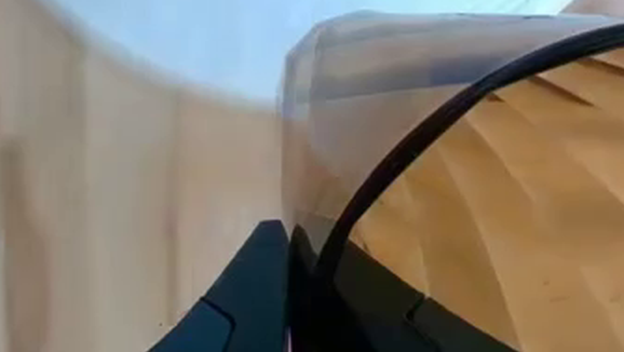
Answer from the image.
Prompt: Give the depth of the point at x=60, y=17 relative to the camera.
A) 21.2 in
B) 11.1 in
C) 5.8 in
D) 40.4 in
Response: B

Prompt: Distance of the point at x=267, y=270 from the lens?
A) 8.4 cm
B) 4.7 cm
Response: A

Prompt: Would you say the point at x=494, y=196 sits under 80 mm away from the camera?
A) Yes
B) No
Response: B

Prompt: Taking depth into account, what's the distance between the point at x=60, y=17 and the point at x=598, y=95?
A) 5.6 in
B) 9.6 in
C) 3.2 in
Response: B

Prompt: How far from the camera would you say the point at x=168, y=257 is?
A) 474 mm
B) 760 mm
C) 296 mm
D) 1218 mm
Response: C

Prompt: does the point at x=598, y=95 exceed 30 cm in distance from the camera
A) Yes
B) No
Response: B

